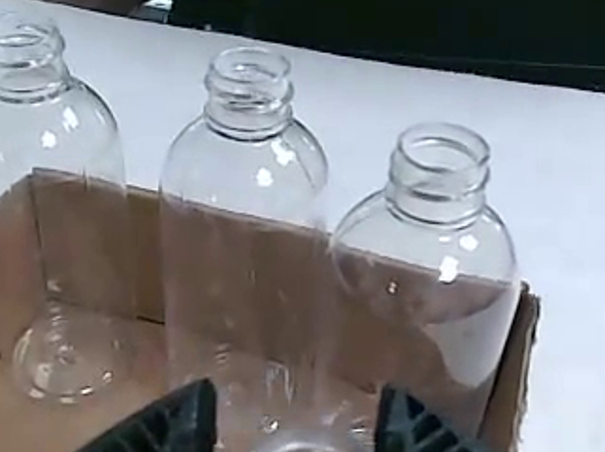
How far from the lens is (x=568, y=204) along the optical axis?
401mm

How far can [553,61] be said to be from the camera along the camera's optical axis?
1.696 ft

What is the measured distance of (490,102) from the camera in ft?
1.599

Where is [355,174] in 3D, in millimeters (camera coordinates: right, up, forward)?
(25, 25, 419)

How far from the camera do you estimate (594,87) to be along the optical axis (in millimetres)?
519

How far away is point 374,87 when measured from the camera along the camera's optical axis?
1.628 feet

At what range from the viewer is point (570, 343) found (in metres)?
0.320

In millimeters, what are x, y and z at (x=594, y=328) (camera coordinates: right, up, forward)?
(109, -39, 327)

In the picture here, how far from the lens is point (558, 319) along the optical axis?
0.332m

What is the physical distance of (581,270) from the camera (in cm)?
35.9

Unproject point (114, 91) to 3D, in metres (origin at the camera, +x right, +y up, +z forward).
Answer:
(-0.106, 0.075, 0.482)

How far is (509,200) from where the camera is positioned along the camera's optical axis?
0.403m
